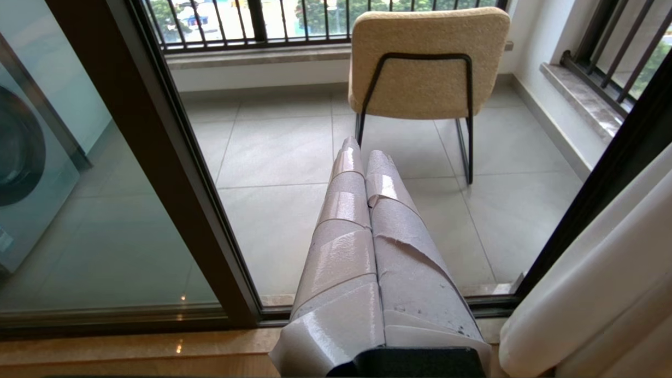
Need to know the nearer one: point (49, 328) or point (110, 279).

point (110, 279)

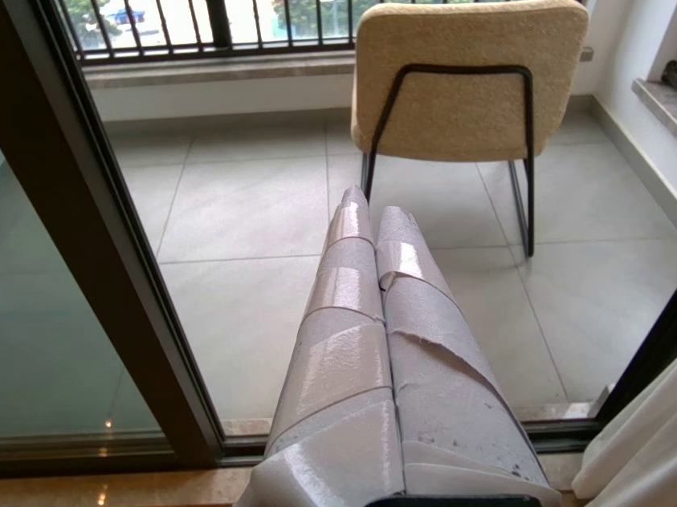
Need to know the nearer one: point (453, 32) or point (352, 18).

point (453, 32)

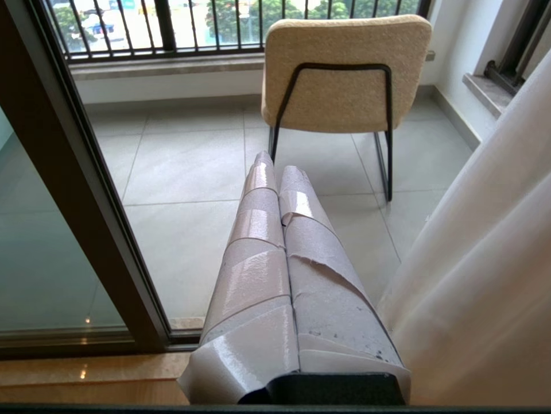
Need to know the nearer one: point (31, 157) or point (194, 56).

point (31, 157)

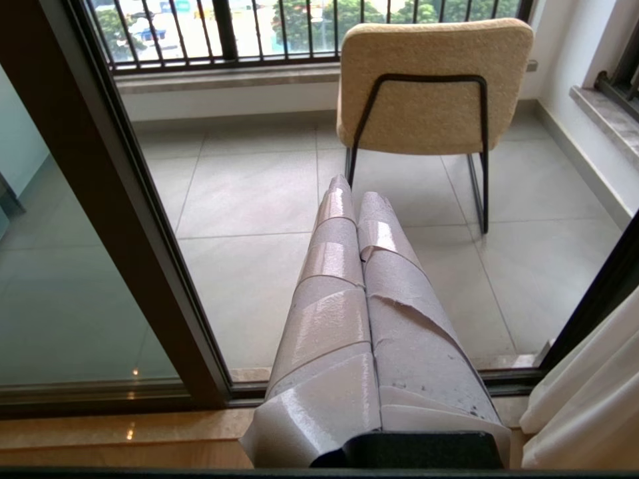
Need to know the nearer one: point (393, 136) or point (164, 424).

point (164, 424)

